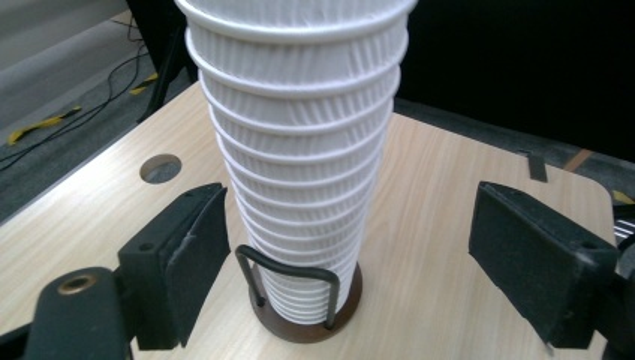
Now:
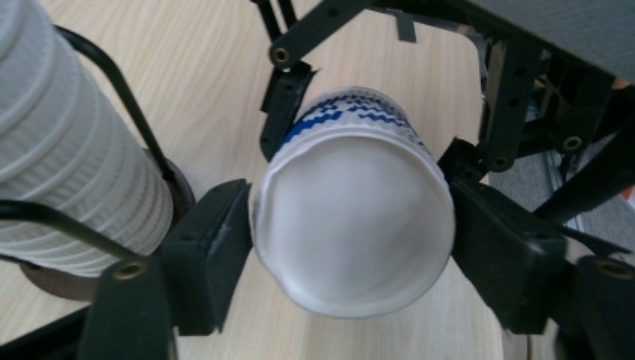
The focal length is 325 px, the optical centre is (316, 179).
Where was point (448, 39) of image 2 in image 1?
[579, 182]
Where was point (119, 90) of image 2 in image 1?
hidden
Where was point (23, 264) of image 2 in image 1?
[256, 302]
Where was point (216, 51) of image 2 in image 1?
[381, 170]
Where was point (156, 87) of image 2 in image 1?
hidden
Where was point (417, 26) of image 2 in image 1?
[548, 168]
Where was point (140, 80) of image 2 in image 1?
hidden
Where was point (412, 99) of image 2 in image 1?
hidden
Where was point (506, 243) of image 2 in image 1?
on the gripper
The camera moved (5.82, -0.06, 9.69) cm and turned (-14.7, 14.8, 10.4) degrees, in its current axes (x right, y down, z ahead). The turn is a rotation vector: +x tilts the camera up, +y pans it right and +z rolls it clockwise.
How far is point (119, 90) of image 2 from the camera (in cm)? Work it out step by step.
In image 1: hidden, so can't triangulate
Estimated depth ≈ 14.8 cm
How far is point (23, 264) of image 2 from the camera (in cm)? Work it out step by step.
In image 1: (256, 302)
Lens distortion: small
With the camera's turn undone = (256, 302) rotated by (14.7, -14.8, -10.4) degrees = (187, 235)
Parallax in x = 187 − 23 = 164 px
Pixels from centre = 187 − 316 = -129 px
Depth = (focal length × move right − pixels from centre × move ahead) / parallax = (325 × 5.82 − (-129) × 9.69) / 164 = (1891.5 − (-1250.01)) / 164 = 3141.51 / 164 = 19.2 cm
